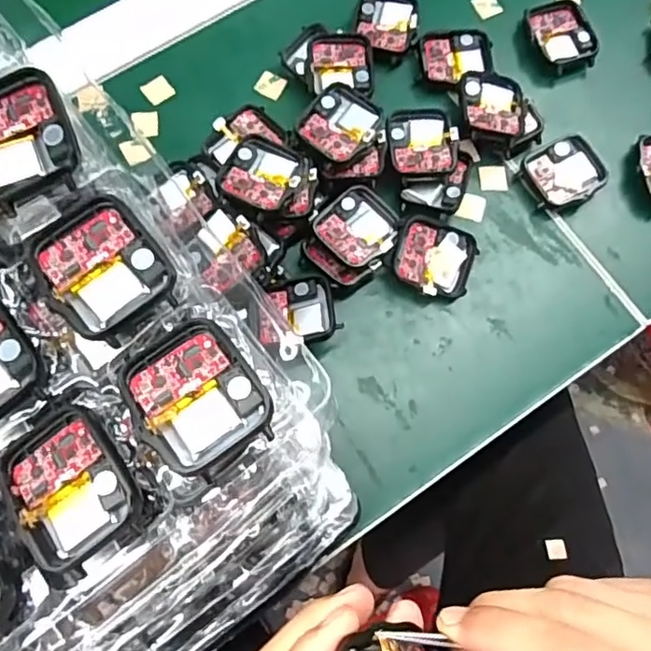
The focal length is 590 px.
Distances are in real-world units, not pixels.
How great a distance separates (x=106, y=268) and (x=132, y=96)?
7.82 inches

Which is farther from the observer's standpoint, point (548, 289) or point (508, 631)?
point (548, 289)

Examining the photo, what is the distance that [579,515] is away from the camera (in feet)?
1.71

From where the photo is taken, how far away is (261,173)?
316 millimetres

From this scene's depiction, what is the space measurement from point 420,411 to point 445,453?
25 mm

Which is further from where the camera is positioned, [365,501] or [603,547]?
[603,547]

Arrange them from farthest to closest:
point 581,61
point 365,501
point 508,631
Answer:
point 581,61 > point 365,501 > point 508,631

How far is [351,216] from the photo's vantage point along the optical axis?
32.4 cm

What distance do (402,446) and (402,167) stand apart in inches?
6.00

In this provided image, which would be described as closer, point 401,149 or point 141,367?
point 141,367

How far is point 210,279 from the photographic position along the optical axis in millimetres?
298

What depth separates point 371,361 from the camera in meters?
0.32

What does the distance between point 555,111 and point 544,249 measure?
9.5 cm

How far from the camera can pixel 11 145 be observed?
20.8 centimetres

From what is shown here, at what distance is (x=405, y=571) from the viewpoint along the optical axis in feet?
2.55

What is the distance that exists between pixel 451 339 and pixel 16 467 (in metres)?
0.22

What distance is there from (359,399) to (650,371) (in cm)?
98.6

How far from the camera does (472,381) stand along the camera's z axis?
1.033 ft

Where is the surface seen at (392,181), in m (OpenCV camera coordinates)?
(0.037, -0.078, 0.330)

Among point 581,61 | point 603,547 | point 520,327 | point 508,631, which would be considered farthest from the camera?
point 603,547

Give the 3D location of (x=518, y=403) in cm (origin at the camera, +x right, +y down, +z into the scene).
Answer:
(10.3, 4.2, 31.1)

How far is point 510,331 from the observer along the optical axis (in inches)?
12.78

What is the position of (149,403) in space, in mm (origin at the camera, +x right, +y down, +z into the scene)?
(-55, 24, 181)
